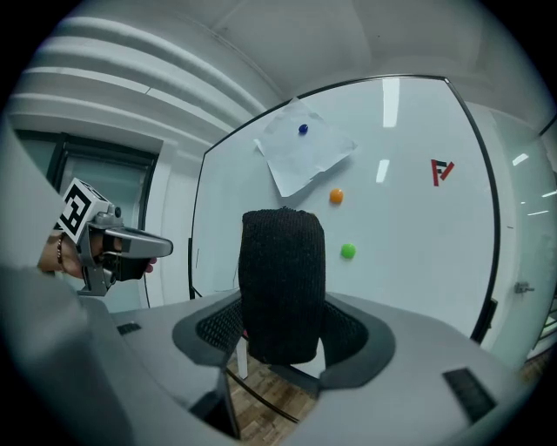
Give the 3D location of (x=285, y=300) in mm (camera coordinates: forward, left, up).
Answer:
(78, -4, -49)

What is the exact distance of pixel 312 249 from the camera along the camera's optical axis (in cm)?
8.1

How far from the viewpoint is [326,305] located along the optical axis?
8.0cm

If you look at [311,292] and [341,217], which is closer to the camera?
[311,292]

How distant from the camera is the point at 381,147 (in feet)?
0.71

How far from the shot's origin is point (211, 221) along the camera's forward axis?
0.59 meters

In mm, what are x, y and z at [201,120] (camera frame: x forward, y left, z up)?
(771, 609, 807)

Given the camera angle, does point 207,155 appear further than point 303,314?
Yes

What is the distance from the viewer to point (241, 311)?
8.8 centimetres

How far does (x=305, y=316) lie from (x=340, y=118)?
418 mm

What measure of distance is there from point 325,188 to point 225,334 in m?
0.30

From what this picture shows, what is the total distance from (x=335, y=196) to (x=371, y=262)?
15.3cm

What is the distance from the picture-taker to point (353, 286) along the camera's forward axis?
0.23 metres

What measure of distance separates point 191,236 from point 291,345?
87.8 centimetres

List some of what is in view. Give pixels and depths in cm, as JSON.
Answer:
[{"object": "black-felted eraser", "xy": [282, 282], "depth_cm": 7.9}]

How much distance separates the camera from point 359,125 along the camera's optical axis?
0.799ft

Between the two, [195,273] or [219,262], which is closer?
[219,262]

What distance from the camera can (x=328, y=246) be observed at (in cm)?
27.5
